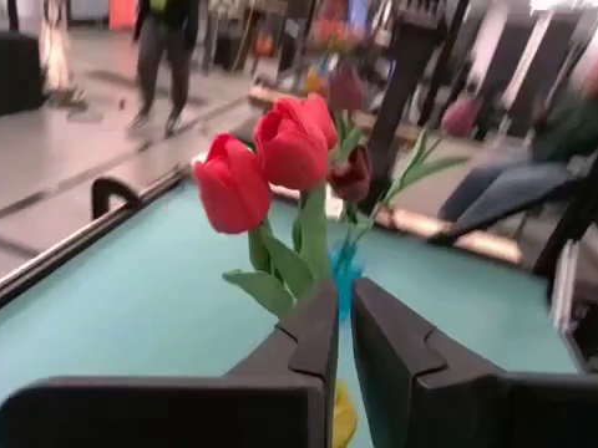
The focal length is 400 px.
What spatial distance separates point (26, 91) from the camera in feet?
10.854

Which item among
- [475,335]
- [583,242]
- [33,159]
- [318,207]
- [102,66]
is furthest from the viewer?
[102,66]

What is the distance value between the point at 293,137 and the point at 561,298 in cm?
68.4

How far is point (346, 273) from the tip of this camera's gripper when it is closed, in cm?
44.6

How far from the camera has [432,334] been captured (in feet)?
0.233

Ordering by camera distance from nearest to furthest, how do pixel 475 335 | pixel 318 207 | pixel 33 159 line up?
pixel 318 207
pixel 475 335
pixel 33 159

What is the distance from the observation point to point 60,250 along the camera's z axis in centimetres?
56.4

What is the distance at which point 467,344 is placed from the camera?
1.872 feet

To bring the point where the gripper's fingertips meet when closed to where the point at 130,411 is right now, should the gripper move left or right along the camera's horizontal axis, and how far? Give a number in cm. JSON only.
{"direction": "left", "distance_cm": 2.8}

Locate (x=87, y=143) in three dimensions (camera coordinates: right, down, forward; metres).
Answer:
(-1.604, -0.611, 3.104)

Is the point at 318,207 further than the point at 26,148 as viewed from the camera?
No

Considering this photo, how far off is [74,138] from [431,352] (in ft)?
11.733

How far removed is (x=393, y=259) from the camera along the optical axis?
0.729m

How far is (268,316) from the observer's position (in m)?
0.548

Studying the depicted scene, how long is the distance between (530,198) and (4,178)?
2776 millimetres

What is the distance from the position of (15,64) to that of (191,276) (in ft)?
11.613

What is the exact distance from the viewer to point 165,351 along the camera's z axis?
46.5 centimetres

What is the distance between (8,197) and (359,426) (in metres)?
2.502

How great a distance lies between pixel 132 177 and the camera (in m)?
2.774

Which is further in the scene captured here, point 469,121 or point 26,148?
point 26,148

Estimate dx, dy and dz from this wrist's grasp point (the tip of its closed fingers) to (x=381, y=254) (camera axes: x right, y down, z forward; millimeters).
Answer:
(140, 36, 630)

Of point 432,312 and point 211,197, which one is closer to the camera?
point 211,197

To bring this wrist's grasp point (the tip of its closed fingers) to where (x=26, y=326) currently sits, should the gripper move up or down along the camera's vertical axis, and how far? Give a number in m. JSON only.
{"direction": "down", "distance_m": 0.096}

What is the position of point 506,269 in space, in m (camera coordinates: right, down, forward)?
(0.408, 0.089, 0.776)

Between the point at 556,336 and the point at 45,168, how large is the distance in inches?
114.35

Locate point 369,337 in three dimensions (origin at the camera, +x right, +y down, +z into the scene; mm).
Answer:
(14, 23, 81)

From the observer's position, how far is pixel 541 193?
2.284ft
